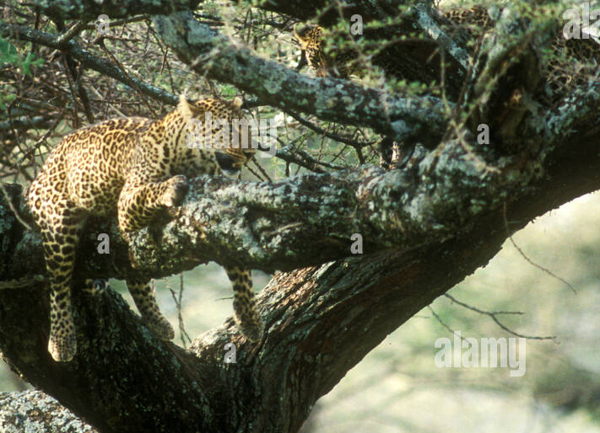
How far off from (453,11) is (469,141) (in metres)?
4.11

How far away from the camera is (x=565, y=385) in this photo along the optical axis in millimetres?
24327

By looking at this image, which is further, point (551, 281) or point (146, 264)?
point (551, 281)

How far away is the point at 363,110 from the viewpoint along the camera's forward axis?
792 centimetres

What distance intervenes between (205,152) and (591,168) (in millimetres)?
1739

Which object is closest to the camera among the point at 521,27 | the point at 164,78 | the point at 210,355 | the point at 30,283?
the point at 521,27

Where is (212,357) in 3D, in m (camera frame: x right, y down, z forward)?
(-0.45, 0.72, 10.77)

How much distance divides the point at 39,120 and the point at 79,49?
2016mm

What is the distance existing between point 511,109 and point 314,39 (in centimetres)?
457

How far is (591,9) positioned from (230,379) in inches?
162

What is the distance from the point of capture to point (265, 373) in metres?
10.5

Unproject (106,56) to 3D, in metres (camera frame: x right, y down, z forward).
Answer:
(-1.05, -0.87, 11.45)

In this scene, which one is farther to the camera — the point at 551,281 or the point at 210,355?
the point at 551,281

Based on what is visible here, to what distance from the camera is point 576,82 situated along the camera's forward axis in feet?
26.1

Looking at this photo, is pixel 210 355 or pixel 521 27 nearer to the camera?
pixel 521 27

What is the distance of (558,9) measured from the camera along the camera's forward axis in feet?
19.0

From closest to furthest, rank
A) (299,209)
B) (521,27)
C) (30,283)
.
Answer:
(521,27) → (299,209) → (30,283)

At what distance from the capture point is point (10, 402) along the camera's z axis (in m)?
11.6

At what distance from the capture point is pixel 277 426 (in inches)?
421

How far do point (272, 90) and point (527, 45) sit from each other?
1.78m

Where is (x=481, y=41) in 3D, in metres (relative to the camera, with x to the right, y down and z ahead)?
(0.55, -0.53, 6.43)

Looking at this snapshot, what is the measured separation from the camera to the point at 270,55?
763 centimetres

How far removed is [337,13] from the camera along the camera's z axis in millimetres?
10275
